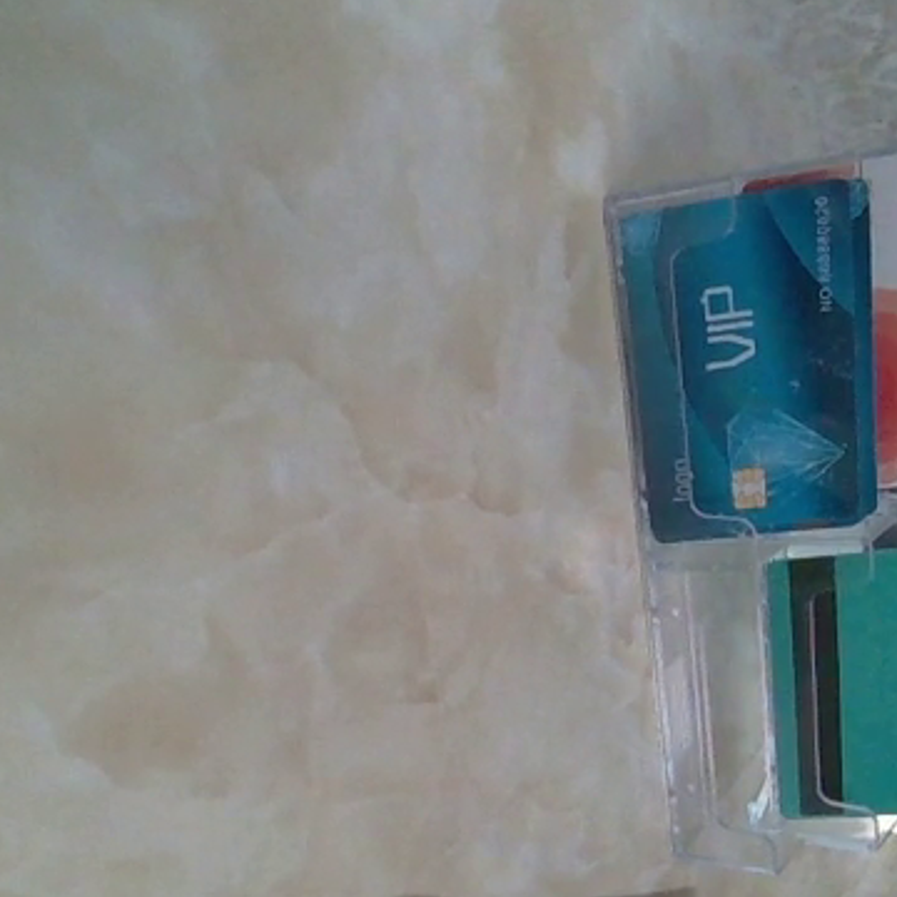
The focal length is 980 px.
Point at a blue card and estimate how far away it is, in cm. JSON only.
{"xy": [748, 290], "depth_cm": 24.5}
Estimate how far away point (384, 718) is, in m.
0.197
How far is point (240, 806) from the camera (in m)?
0.170
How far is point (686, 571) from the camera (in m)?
0.277
